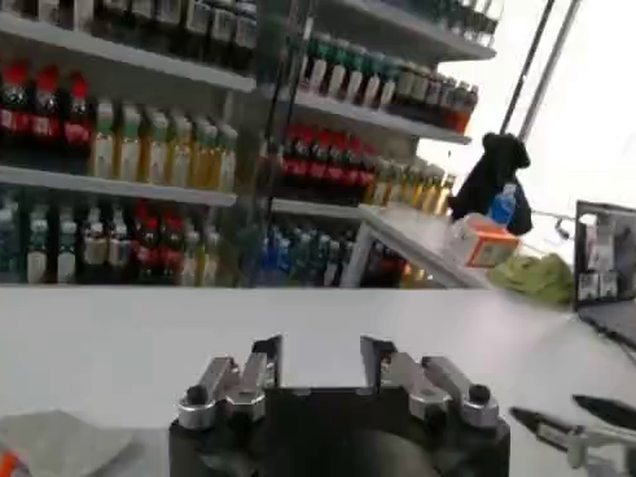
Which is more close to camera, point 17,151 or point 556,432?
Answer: point 556,432
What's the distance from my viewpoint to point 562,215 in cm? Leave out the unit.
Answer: 324.9
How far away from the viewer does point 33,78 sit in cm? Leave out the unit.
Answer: 109.8
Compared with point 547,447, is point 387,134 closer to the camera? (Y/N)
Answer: N.
